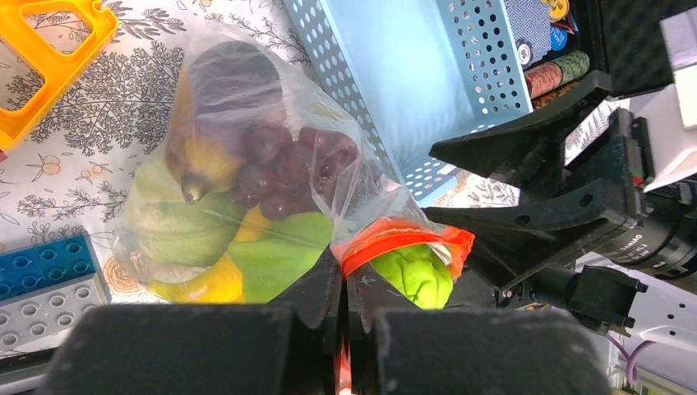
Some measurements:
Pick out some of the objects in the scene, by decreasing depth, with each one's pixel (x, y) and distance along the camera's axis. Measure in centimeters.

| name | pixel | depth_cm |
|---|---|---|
| blue plastic basket | [415, 75] | 43.4 |
| blue building block | [67, 259] | 27.4 |
| blue building block | [21, 272] | 26.2 |
| yellow plastic frame | [58, 71] | 25.5 |

